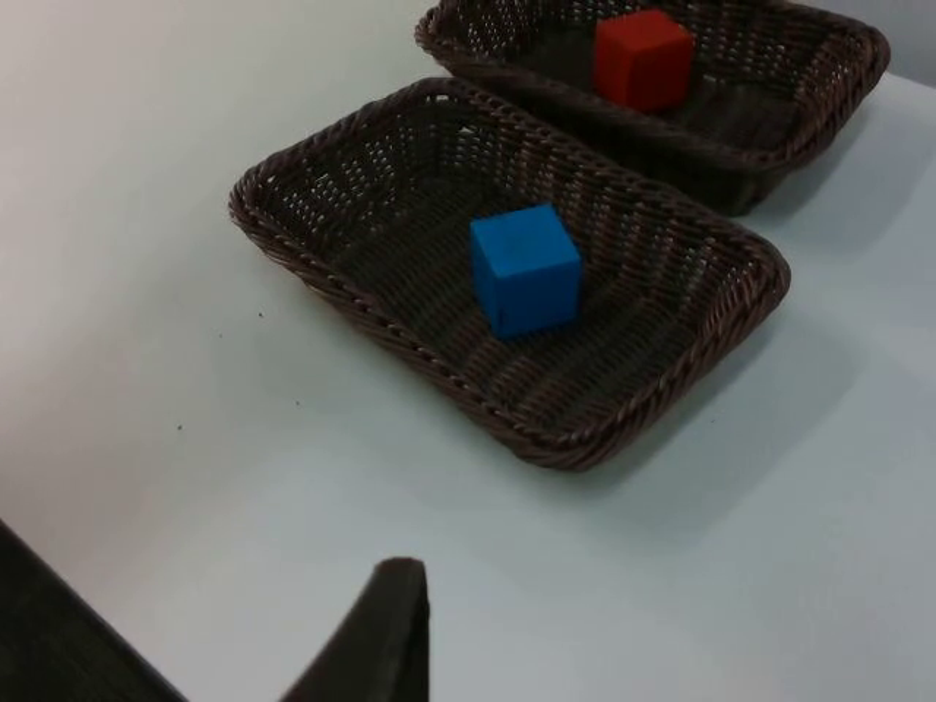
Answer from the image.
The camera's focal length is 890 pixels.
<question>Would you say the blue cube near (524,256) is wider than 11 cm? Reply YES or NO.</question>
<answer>NO</answer>
